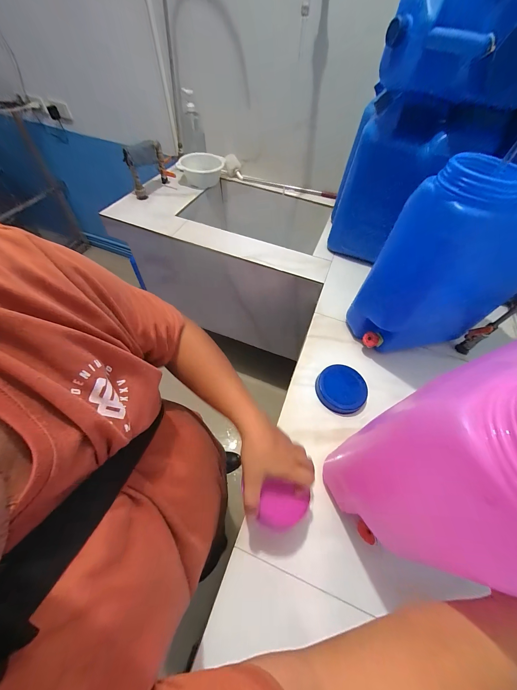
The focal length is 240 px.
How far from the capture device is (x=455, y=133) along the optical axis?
0.584 meters

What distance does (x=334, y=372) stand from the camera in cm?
60.7

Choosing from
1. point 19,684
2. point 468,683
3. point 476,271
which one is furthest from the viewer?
point 476,271

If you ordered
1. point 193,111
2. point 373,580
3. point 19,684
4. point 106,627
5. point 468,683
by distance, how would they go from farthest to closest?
point 193,111 > point 373,580 > point 468,683 > point 106,627 > point 19,684

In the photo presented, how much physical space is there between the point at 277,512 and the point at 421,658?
0.665ft

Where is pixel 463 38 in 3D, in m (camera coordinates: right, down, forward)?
(0.386, -0.577, 0.457)

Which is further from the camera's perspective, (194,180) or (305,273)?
(194,180)

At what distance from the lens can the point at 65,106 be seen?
52.86 inches

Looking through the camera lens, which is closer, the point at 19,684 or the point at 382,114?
the point at 19,684

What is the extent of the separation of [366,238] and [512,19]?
47.3cm

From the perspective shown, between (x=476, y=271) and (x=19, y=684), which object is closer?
(x=19, y=684)

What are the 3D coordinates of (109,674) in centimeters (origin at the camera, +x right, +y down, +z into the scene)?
(-8.9, 19.7, 14.5)

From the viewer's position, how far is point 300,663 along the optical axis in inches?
8.39

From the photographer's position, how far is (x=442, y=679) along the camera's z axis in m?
0.197

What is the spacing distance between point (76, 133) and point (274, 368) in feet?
5.875

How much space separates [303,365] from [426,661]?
48.7 cm

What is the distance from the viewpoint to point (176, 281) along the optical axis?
1.176 meters

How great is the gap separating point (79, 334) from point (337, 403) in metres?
0.529

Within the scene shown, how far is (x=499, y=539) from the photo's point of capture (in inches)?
7.26

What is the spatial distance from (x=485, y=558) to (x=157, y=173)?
4.851 feet

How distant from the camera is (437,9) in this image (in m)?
0.435

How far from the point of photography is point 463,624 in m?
0.232

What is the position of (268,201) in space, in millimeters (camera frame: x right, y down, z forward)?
(49, -721, 1217)
